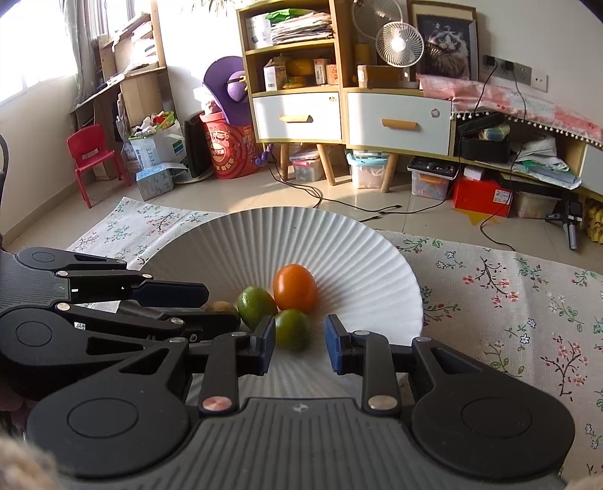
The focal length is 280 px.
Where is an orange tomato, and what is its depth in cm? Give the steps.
Position in the image: (294, 285)
Edge pixels: (273, 288), (317, 288)
Apparent span = 317 - 273 = 44 px
True span ≈ 3.0 cm
Depth = focal length * true span / apparent span = 280 * 3.0 / 44 = 19.1 cm
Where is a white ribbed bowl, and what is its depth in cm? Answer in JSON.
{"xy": [365, 281], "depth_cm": 19.2}
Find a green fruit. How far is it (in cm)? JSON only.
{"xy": [292, 322], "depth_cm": 16.7}
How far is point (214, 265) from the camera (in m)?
0.226
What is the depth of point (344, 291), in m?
0.196
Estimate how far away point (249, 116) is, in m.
1.109
